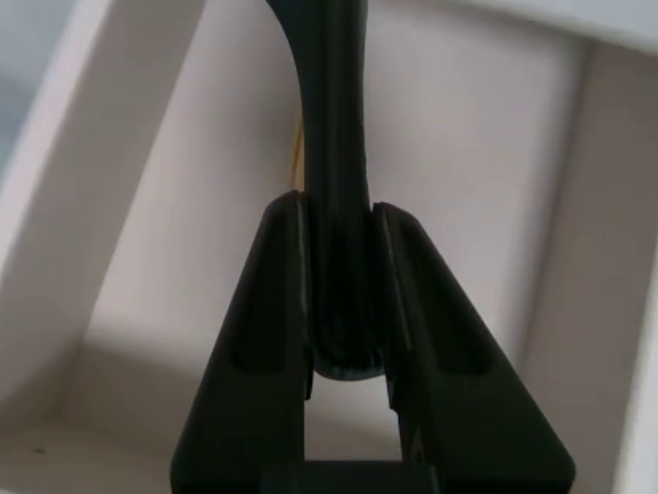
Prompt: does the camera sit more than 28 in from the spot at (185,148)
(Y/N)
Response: N

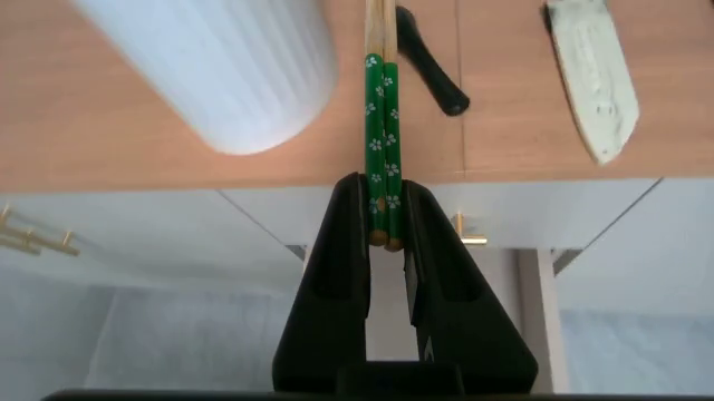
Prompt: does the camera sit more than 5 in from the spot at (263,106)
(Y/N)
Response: Y

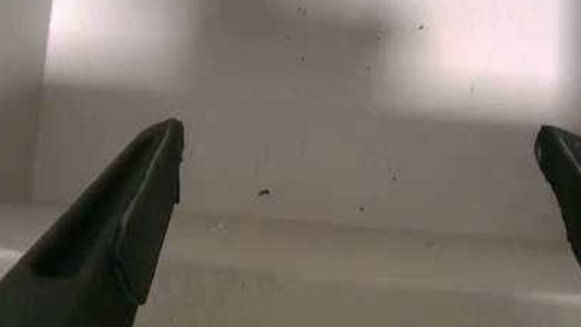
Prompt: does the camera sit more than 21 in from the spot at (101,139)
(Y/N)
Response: N

